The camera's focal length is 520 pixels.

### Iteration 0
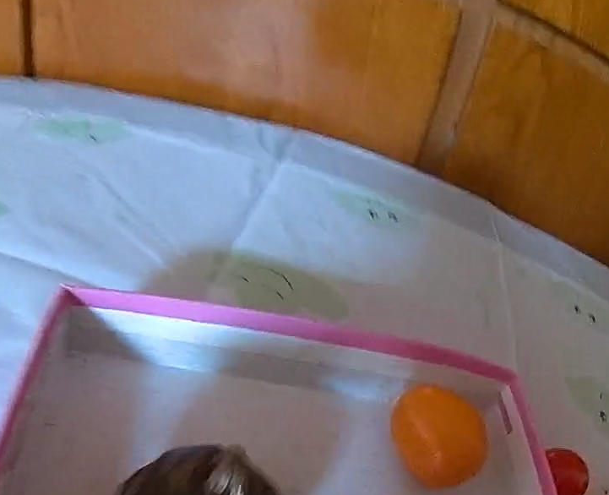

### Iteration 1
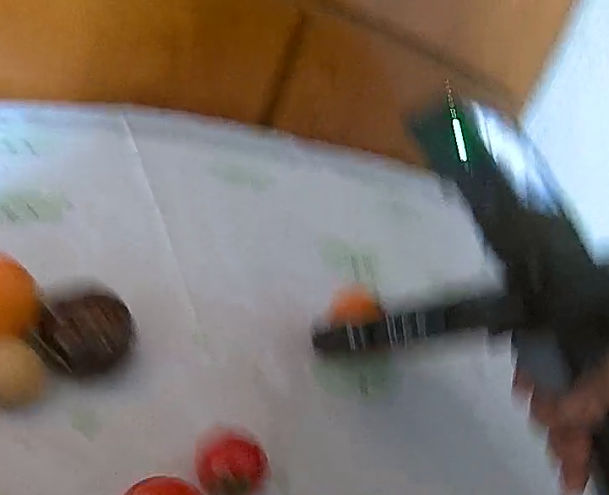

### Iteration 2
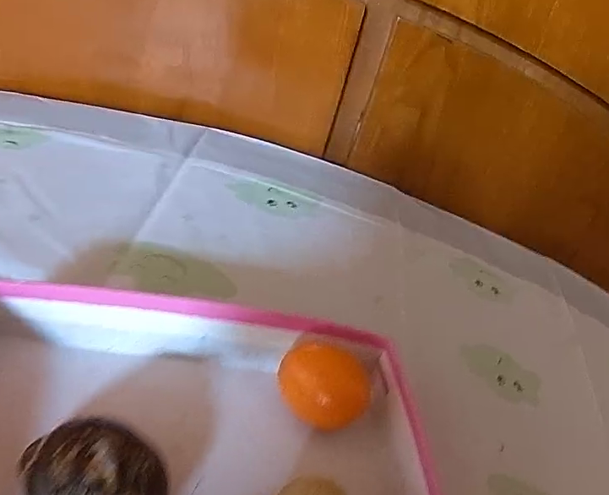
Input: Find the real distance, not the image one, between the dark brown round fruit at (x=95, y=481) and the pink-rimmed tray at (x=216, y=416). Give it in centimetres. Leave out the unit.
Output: 7.2
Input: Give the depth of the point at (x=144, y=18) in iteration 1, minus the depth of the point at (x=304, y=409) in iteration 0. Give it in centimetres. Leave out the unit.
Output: 25.6
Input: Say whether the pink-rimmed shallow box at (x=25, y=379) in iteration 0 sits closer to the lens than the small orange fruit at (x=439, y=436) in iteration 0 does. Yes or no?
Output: yes
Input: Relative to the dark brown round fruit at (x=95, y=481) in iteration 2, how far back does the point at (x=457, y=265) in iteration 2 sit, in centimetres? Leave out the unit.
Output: 25.4
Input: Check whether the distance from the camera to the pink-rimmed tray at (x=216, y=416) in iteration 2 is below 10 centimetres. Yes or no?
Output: no
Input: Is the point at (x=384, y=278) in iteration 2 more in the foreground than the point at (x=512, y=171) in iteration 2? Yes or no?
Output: yes
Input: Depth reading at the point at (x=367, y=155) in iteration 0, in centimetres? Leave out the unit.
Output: 41.5
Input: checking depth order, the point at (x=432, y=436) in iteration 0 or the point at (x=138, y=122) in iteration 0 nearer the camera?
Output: point at (x=432, y=436) in iteration 0
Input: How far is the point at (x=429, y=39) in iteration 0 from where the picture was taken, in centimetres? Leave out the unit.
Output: 38.6
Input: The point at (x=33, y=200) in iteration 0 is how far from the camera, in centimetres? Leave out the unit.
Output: 25.7
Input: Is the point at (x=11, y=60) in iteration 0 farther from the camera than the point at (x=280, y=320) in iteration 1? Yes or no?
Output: yes
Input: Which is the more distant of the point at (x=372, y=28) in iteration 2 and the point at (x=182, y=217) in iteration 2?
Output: point at (x=372, y=28) in iteration 2
